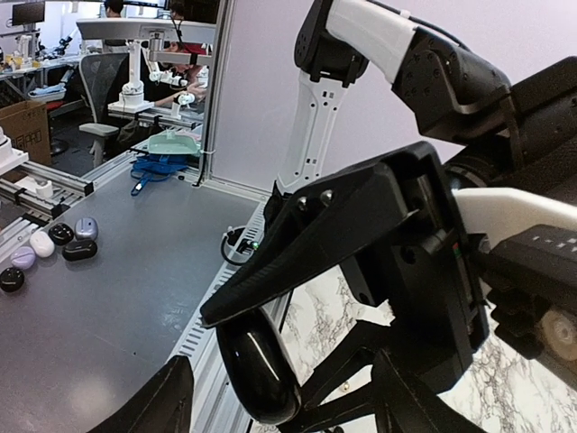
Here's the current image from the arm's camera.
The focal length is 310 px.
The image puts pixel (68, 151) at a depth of 2422mm.
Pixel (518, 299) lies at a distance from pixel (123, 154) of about 960mm.
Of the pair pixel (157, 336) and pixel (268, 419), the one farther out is pixel (157, 336).
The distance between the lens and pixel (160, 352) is 369mm.
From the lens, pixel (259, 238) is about 630mm away.
